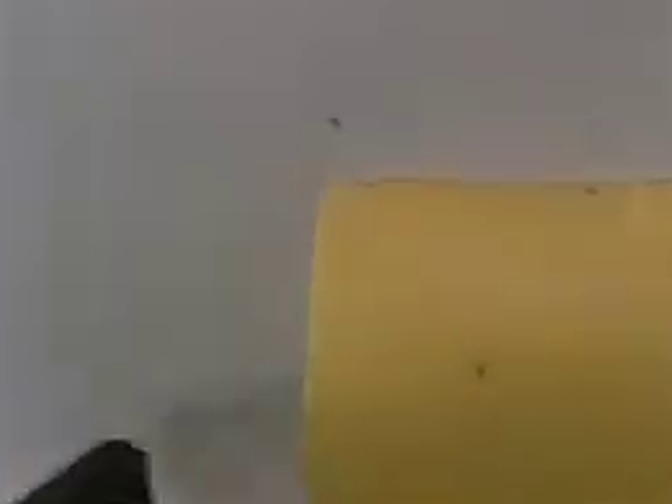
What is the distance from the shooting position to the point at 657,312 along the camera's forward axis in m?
0.077

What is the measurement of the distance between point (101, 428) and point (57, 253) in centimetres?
2.1

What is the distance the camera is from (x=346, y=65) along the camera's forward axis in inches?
3.35

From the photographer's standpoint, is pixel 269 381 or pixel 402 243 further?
pixel 269 381

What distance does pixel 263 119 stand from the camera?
0.291 ft

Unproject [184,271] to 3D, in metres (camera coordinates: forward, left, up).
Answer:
(0.098, 0.014, -0.002)

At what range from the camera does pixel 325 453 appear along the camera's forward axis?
0.260 feet

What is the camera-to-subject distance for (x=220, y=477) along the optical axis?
0.112 metres

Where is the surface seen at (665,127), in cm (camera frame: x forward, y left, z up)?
(8.4, -2.9, 1.1)

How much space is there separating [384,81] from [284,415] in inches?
1.51

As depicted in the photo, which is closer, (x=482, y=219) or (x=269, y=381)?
(x=482, y=219)

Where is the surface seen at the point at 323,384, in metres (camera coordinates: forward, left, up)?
(0.079, 0.001, -0.010)

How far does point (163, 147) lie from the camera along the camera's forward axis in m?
0.091

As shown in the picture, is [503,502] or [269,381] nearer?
[503,502]

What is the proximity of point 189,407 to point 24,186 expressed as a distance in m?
0.028

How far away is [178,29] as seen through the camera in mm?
85

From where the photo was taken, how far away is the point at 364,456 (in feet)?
0.258

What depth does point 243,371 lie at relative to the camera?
0.104m

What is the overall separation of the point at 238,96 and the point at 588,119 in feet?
0.100
